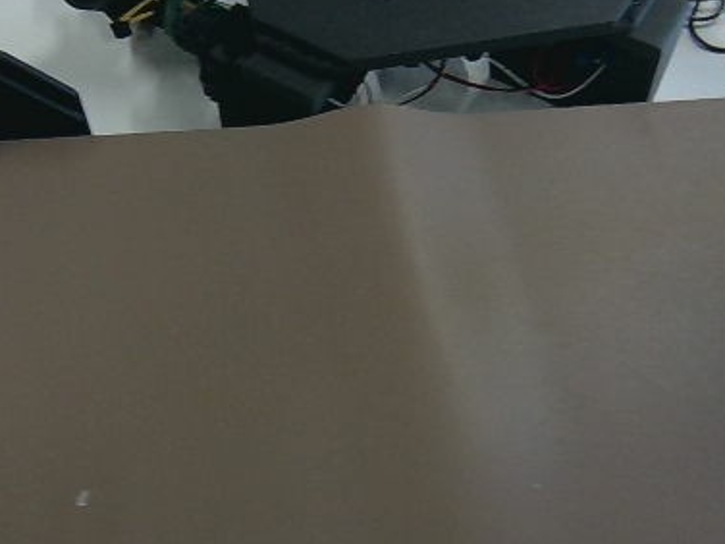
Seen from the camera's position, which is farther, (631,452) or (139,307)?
(139,307)

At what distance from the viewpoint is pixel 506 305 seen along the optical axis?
430mm

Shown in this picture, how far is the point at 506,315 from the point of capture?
1.402 ft

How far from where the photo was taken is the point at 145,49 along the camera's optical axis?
590 millimetres

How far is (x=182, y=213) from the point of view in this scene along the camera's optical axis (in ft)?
1.485

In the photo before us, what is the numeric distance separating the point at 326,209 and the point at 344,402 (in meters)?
0.108

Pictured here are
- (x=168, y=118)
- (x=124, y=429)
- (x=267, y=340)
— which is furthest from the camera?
(x=168, y=118)

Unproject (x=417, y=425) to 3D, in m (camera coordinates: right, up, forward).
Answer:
(0.024, -0.067, 0.395)

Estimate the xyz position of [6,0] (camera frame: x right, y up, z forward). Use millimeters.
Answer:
(-245, 187, 605)

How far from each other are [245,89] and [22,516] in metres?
0.260

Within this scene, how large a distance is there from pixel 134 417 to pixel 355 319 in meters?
0.111

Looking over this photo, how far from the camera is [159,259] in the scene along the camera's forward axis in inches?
17.20

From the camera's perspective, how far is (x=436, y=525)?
0.371 meters

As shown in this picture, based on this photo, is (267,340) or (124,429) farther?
(267,340)

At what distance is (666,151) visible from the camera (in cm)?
48.7

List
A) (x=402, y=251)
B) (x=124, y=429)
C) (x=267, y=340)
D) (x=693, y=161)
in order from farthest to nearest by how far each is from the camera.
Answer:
(x=693, y=161)
(x=402, y=251)
(x=267, y=340)
(x=124, y=429)

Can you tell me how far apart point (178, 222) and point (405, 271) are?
0.117m

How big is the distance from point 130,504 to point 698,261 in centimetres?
29.1

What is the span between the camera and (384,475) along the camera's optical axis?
381 mm

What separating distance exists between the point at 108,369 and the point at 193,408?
44mm

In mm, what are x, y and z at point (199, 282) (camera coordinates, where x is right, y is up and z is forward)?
(-79, -5, 430)

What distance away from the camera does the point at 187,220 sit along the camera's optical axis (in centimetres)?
45.0

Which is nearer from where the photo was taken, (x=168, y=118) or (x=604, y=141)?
(x=604, y=141)
